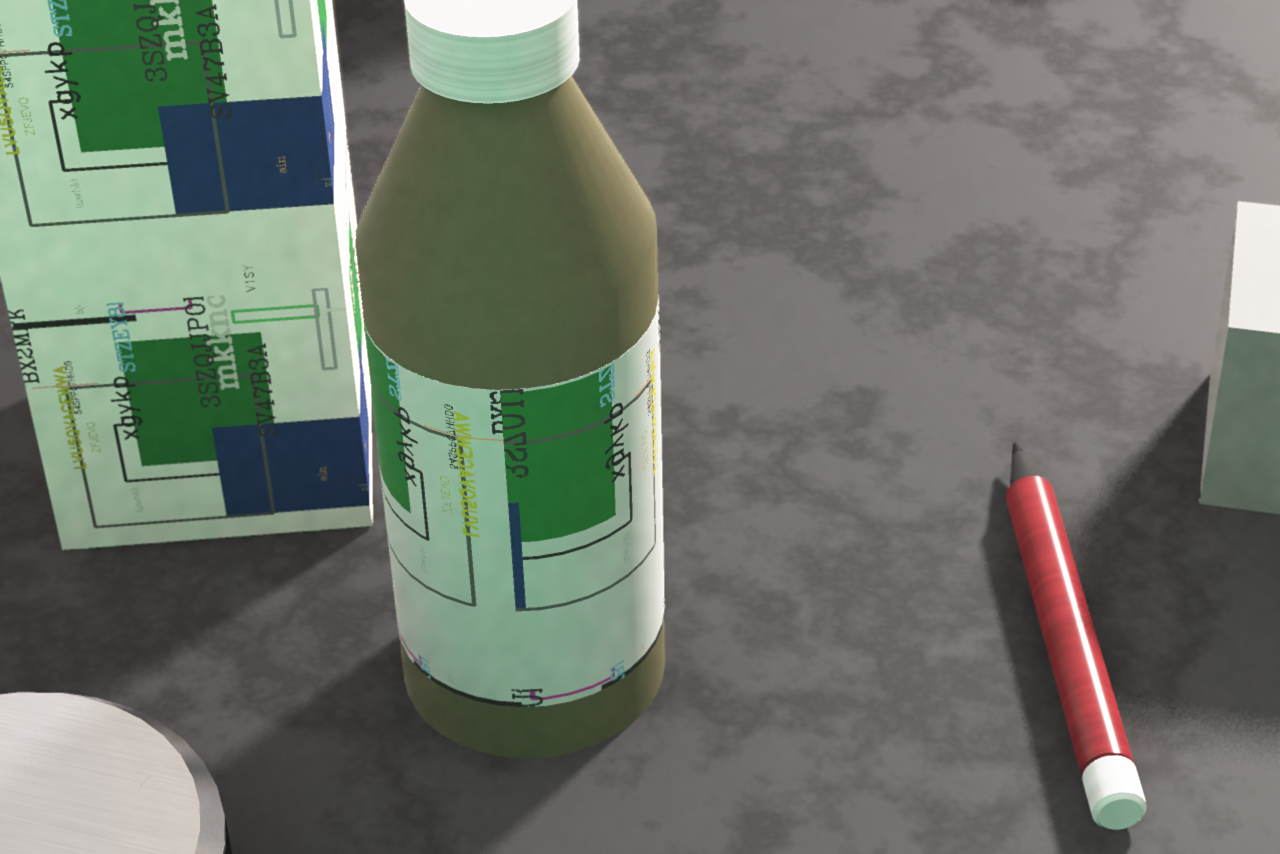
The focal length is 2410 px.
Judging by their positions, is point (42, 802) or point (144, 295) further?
point (144, 295)

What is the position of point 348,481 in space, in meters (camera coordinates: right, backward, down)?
(-0.066, -0.546, 0.012)

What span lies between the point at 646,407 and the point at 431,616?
0.208ft

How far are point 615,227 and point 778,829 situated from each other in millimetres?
130

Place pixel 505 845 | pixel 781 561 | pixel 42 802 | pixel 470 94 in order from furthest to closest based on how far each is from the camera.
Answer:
1. pixel 781 561
2. pixel 505 845
3. pixel 42 802
4. pixel 470 94

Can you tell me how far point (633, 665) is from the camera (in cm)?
49.5

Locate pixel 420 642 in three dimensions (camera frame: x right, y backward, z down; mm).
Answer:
(-45, -491, 44)

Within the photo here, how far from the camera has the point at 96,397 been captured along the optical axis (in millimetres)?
524

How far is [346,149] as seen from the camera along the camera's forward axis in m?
0.566

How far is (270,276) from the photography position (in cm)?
50.9

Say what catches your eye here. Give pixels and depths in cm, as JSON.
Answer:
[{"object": "pen", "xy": [1073, 650], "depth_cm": 50.4}]

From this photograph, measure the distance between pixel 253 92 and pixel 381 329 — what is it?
69 millimetres

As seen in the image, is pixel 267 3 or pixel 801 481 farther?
pixel 801 481

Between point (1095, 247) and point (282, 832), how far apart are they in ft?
0.916

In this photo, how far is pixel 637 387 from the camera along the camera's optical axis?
45.4cm

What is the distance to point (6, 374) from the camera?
60.4 cm

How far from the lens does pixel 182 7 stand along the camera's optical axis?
46.8 centimetres

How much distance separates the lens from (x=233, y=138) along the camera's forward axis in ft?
1.599
